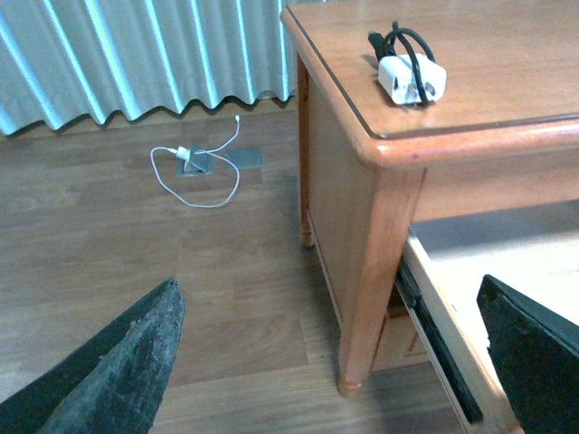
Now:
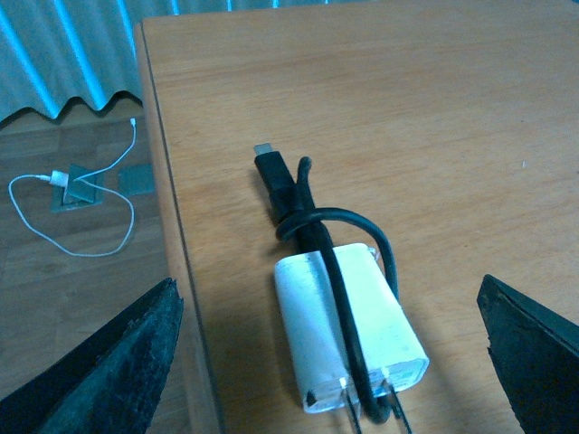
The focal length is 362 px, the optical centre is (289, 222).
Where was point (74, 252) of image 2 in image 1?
[191, 204]
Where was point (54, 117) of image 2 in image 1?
[179, 112]
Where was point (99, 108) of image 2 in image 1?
[213, 106]
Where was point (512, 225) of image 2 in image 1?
[508, 69]
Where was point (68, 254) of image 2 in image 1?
[187, 205]
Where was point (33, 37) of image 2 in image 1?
[175, 51]
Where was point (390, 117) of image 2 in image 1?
[444, 37]
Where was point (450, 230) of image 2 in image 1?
[471, 69]
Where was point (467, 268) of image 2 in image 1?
[476, 78]
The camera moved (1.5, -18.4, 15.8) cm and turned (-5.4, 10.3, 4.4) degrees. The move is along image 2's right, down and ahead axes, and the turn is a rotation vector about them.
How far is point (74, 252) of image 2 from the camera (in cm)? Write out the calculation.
In image 1: (191, 204)
Lens distortion: small
With the camera's turn undone = (191, 204) rotated by (5.4, -10.3, -4.4) degrees = (113, 178)
Parallax in y = 178 - 252 = -74 px
Pixels from centre = 178 - 222 = -44 px
Depth = (focal length * move down - pixels from centre * move ahead) / parallax = (362 * (-18.4) - (-44) * 15.8) / (-74) = (-6660.8 - (-695.2)) / (-74) = -5965.6 / (-74) = 80.6 cm
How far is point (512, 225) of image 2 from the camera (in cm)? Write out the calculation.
In image 1: (508, 69)
Lens distortion: small
With the camera's turn undone = (508, 69) rotated by (5.4, -10.3, -4.4) degrees = (422, 29)
Parallax in y = 29 - 225 = -196 px
Pixels from centre = 29 - 222 = -193 px
Depth = (focal length * move down - pixels from centre * move ahead) / parallax = (362 * (-18.4) - (-193) * 15.8) / (-196) = (-6660.8 - (-3049.4)) / (-196) = -3611.4 / (-196) = 18.4 cm
